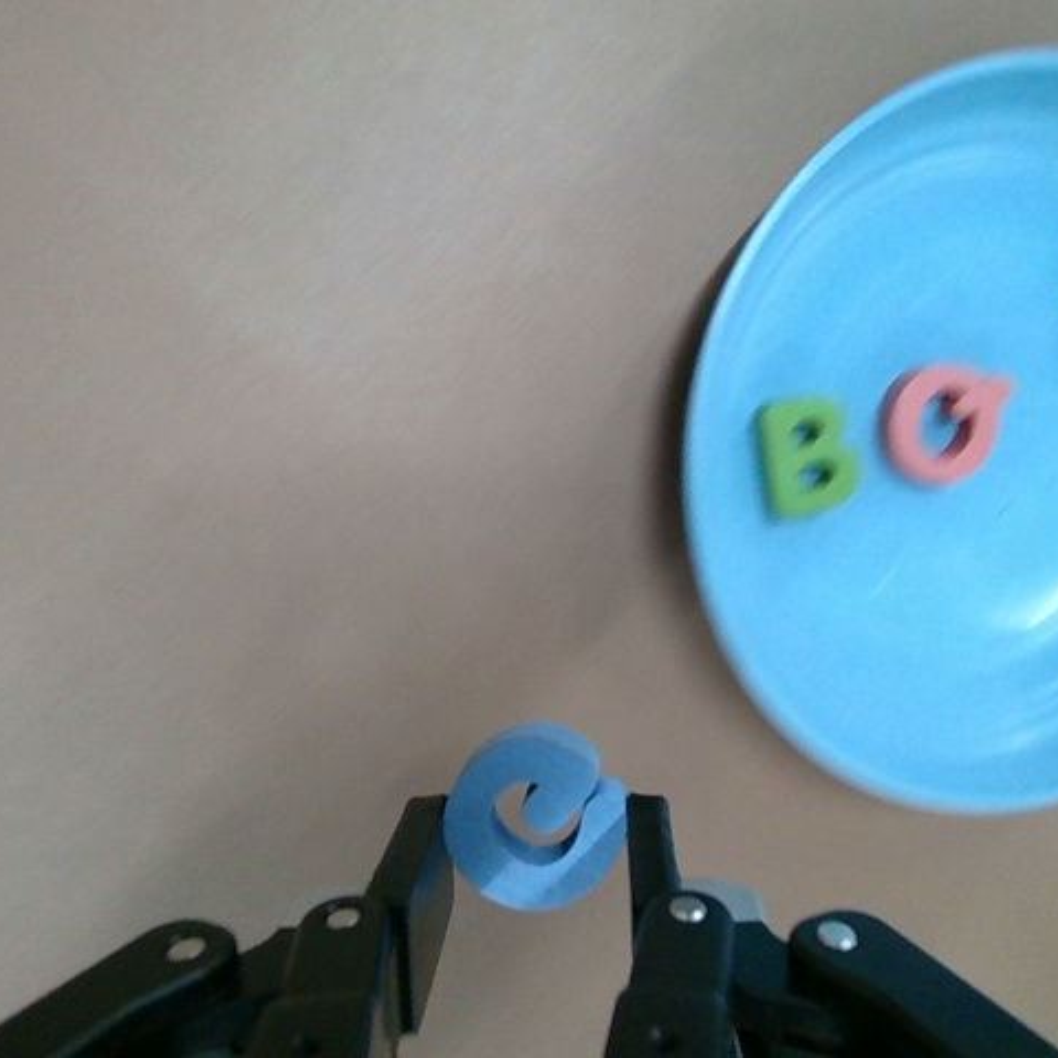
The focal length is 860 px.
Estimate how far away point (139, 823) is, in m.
0.213
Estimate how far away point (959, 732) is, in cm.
24.7
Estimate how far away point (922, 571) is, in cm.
24.5
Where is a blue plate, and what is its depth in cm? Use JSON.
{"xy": [979, 644], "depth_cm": 25.2}
